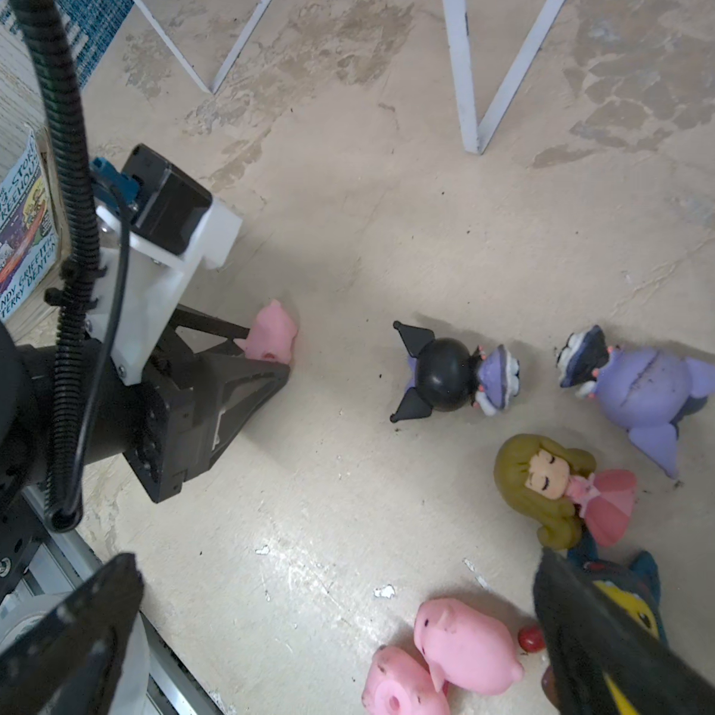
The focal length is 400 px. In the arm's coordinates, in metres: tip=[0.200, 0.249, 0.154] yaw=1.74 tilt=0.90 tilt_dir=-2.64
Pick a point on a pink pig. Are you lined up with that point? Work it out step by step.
Pink pig: pixel (465, 644)
Where the gripper would land if lowered vertically: (434, 543)
Error right in the image ≈ 0.014 m
Error up in the image ≈ -0.037 m
Image right, in the arm's axes = (cos(yaw), sin(yaw)) = (cos(1.74), sin(1.74)) = (-0.168, 0.986)
Image up, in the arm's axes = (-sin(yaw), cos(yaw)) = (-0.986, -0.168)
Move = error right × image right + error up × image up = 0.014 × (-0.168, 0.986) + (-0.037) × (-0.986, -0.168) = (0.034, 0.020) m
Target = tip + move = (0.200, 0.249) + (0.034, 0.020) = (0.234, 0.269) m
Length of the move = √(0.034² + 0.020²) = 0.039 m
Lined up (within 0.02 m)? 0.039 ≥ 0.02, so no
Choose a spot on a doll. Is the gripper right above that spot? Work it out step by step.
Doll: pixel (548, 482)
Where the gripper would land if lowered vertically: (434, 543)
Error right in the image ≈ 0.058 m
Error up in the image ≈ 0.026 m
Image right, in the arm's axes = (cos(yaw), sin(yaw)) = (cos(1.74), sin(1.74)) = (-0.168, 0.986)
Image up, in the arm's axes = (-sin(yaw), cos(yaw)) = (-0.986, -0.168)
Move = error right × image right + error up × image up = 0.058 × (-0.168, 0.986) + 0.026 × (-0.986, -0.168) = (-0.035, 0.053) m
Target = tip + move = (0.200, 0.249) + (-0.035, 0.053) = (0.165, 0.302) m
Length of the move = √((-0.035)² + 0.053²) = 0.064 m
Lined up (within 0.02 m)? 0.064 ≥ 0.02, so no
